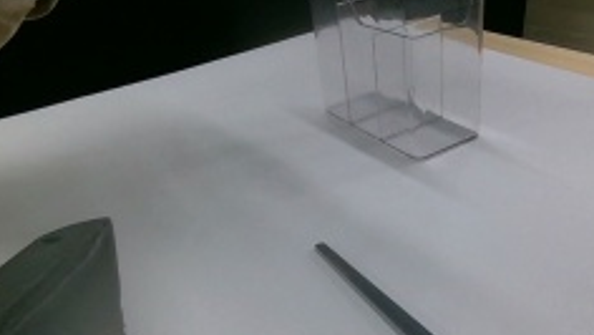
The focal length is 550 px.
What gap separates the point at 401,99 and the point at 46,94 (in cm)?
91.6

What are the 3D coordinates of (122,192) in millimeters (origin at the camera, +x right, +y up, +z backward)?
(-126, -19, -399)

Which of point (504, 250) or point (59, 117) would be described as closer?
point (504, 250)

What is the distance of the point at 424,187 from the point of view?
34.4cm

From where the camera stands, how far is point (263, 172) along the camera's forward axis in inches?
15.44

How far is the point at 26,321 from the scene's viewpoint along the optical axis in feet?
0.206

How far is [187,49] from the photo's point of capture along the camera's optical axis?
1127 millimetres

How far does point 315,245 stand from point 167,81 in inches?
14.91

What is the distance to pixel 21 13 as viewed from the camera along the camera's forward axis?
342 mm

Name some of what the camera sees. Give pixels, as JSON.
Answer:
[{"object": "clear box", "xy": [398, 61]}]

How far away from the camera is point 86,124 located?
1.752 feet

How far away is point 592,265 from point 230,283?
0.182 metres

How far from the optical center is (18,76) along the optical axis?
1.068 metres

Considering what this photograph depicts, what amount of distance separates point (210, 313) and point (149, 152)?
21.6 centimetres

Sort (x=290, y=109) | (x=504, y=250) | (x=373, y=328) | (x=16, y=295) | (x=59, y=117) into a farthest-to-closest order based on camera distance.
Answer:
(x=59, y=117) > (x=290, y=109) > (x=504, y=250) > (x=373, y=328) > (x=16, y=295)

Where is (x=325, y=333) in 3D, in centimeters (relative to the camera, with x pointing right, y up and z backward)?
(1.3, -7.6, -24.6)

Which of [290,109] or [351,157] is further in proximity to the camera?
[290,109]

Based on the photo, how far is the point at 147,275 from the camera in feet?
1.003
